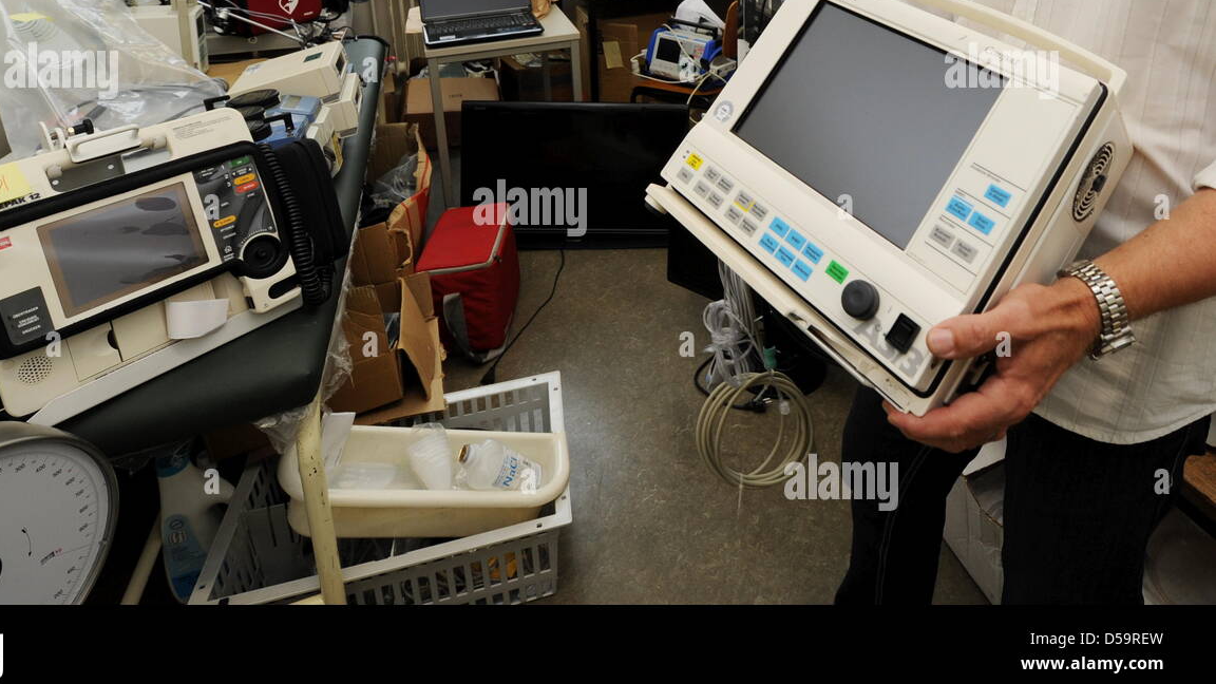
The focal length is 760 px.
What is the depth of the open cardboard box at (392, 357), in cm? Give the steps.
Edges: (386, 282), (386, 422)
True size ≈ 30.5 cm
Size in pixels = 422 - 282 = 140 px
Depth = focal length * true size / size in pixels = 760 * 30.5 / 140 = 165.6 cm
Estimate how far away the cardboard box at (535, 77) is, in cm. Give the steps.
Edges: (497, 77), (572, 77)
True size ≈ 37.0 cm
Size in pixels = 572 - 497 = 75 px
Depth = focal length * true size / size in pixels = 760 * 37.0 / 75 = 374.9 cm
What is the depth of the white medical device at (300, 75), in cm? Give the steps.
Edges: (229, 95), (356, 73)
True size ≈ 29.0 cm
Size in pixels = sqrt((356 - 229)^2 + (95 - 73)^2) = 129 px
Depth = focal length * true size / size in pixels = 760 * 29.0 / 129 = 170.9 cm
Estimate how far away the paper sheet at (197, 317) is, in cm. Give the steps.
Edges: (166, 320), (228, 317)
True size ≈ 8.1 cm
Size in pixels = sqrt((228 - 166)^2 + (320 - 317)^2) = 62 px
Depth = focal length * true size / size in pixels = 760 * 8.1 / 62 = 99.3 cm
